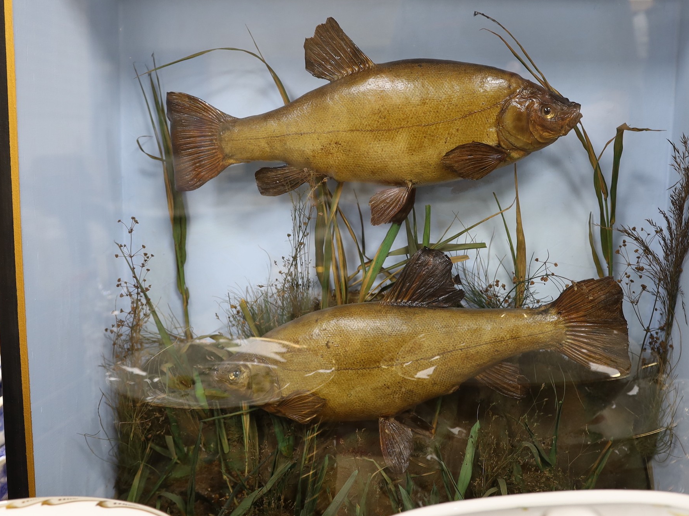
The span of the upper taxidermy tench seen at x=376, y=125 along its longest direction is 18.3 inches.
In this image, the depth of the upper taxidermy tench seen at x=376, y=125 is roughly 33.8 inches.
